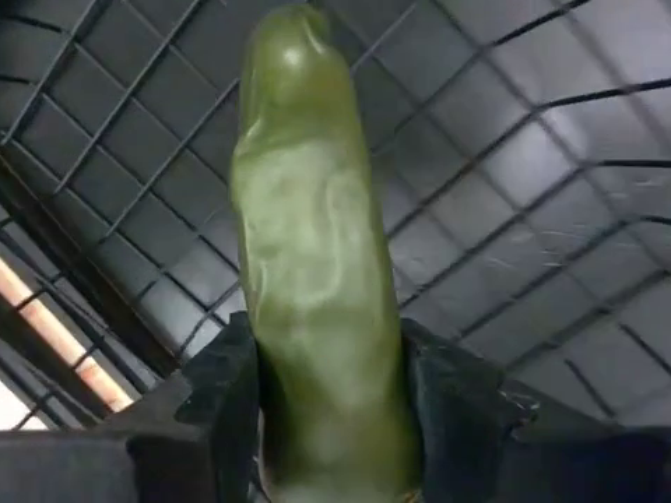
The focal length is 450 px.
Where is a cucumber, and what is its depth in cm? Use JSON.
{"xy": [340, 449], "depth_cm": 8.4}
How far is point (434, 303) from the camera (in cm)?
19.1
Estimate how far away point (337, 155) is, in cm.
8.6
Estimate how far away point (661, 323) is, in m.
0.179
